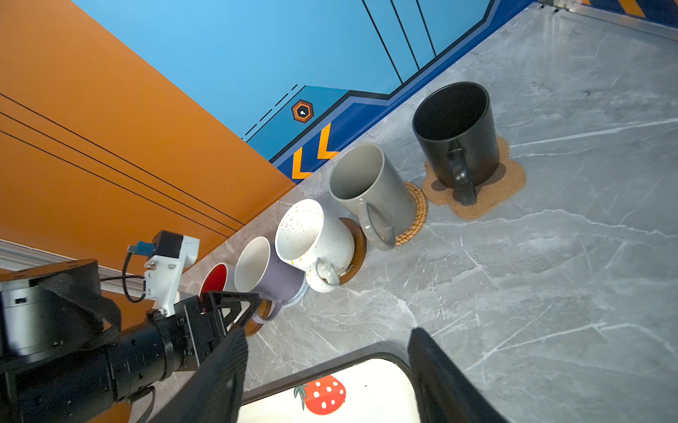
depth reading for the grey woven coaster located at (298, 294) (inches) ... 16.2
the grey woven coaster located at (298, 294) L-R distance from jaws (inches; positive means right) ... -2.0
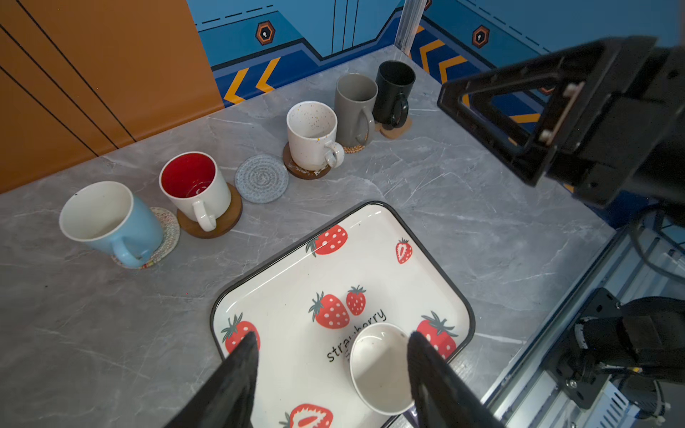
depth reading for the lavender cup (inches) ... 13.6
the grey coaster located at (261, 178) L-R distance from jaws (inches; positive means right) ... -5.5
